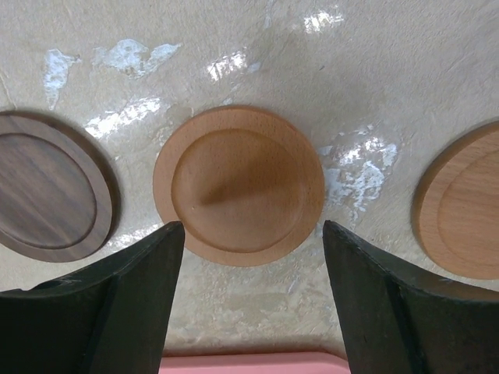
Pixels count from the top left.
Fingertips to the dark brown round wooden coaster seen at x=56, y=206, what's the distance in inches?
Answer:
4.4 in
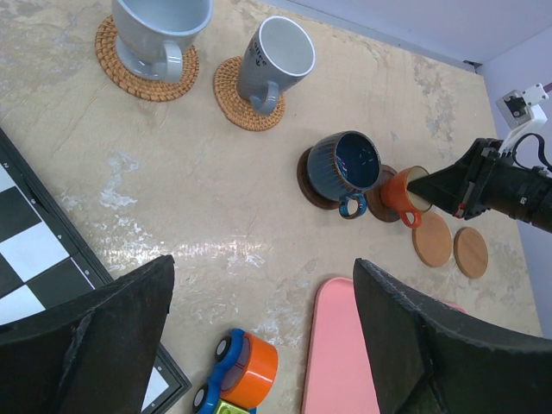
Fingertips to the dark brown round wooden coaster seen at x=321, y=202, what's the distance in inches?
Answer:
11.9 in
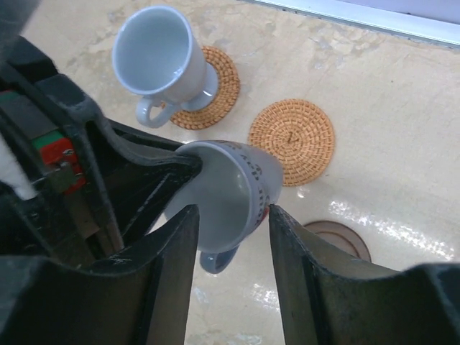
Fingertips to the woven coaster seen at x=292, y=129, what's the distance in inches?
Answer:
7.7 in
